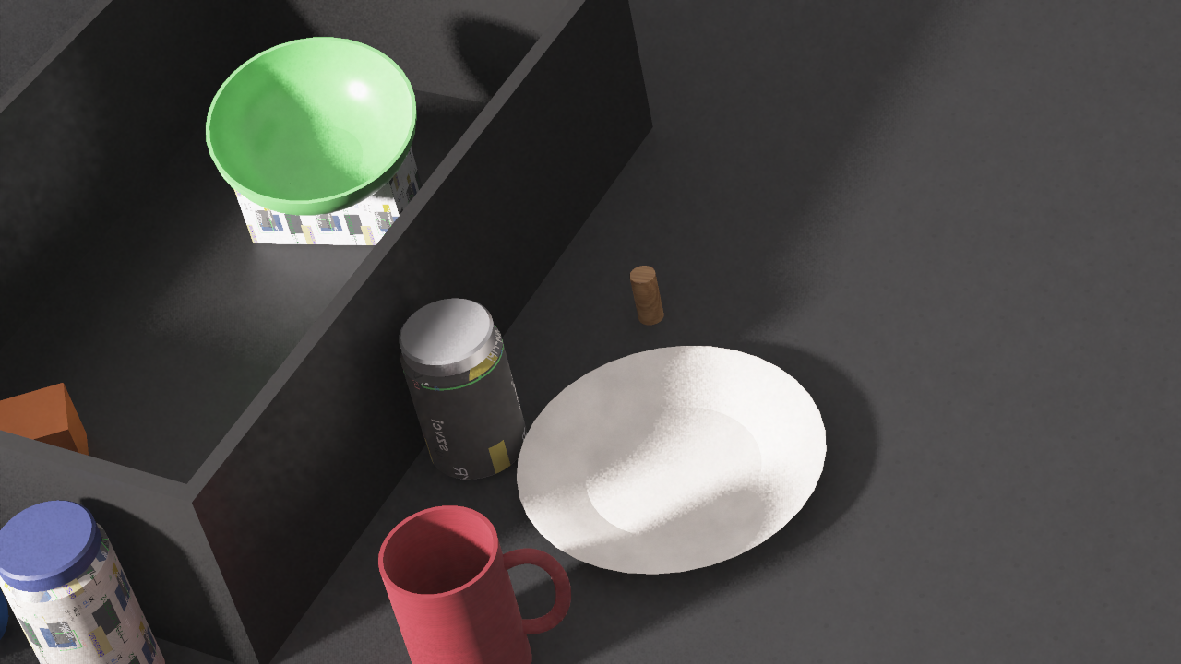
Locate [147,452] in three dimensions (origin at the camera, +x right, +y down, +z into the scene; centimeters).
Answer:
(-33.0, 9.0, 177.2)

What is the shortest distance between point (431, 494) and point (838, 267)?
35.7 centimetres

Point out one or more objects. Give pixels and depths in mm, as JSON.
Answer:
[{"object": "jar", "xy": [462, 388], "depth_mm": 1630}, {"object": "cylinder", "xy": [647, 295], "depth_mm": 1763}]

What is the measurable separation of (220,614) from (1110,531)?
0.589 metres

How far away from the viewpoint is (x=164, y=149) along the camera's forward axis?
2.022 m

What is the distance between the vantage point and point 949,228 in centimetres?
180.6

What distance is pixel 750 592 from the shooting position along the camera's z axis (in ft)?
5.177

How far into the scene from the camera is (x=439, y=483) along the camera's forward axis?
1.701 m

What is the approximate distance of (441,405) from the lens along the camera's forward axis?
5.383 feet

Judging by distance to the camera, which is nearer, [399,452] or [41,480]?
[41,480]

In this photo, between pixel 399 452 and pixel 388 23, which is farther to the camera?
pixel 388 23

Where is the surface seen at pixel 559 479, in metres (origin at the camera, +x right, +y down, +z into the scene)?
(-0.022, 0.103, 1.669)

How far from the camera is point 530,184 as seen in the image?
5.876ft

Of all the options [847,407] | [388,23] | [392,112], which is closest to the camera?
[847,407]

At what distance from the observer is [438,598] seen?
1.468 metres

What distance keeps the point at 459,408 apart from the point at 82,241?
46.7 cm

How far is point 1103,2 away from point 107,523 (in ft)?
3.088

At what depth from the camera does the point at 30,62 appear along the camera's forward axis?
2.184m
